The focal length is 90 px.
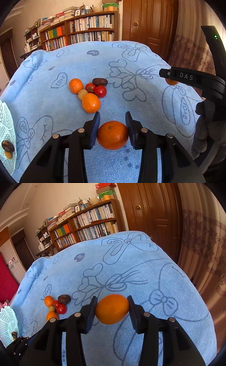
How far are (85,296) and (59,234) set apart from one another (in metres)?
1.95

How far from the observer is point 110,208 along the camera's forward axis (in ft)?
2.87

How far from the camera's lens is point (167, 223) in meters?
0.85

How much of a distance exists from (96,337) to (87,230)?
142.5cm

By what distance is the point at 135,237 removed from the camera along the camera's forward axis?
403 mm

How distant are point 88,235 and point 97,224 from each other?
10.70 inches

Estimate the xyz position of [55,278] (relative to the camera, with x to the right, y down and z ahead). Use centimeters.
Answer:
(-25.0, 1.0, 32.8)

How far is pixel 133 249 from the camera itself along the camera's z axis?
332 mm

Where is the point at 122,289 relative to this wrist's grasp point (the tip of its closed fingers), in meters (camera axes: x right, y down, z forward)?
(0.025, -0.002, 0.085)

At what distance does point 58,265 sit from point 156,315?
0.49m

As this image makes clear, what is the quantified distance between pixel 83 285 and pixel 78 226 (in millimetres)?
1375

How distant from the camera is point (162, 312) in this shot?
14.4 cm

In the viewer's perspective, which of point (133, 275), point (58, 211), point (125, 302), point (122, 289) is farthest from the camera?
point (58, 211)

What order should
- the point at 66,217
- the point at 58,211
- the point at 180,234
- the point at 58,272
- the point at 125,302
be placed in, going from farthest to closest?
the point at 58,211 → the point at 66,217 → the point at 180,234 → the point at 58,272 → the point at 125,302

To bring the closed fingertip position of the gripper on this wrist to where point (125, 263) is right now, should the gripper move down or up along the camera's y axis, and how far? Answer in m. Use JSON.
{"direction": "up", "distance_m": 0.076}

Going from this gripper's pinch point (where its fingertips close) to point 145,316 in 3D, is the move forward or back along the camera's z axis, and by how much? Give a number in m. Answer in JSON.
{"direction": "back", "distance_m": 0.061}

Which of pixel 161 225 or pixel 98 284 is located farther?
pixel 161 225

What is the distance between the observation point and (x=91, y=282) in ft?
0.85

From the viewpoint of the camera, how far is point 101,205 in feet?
2.85

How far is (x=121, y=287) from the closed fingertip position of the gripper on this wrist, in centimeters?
9.5

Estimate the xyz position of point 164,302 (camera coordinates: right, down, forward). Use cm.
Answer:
(11.4, 5.7, 15.8)

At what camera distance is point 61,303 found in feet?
0.66

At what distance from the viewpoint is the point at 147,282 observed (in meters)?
0.21

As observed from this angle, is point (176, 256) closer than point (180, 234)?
No

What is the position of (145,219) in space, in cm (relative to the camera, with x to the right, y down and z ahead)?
(46.0, -78.1, 95.7)

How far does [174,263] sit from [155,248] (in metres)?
0.11

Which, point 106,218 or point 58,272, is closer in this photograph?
point 58,272
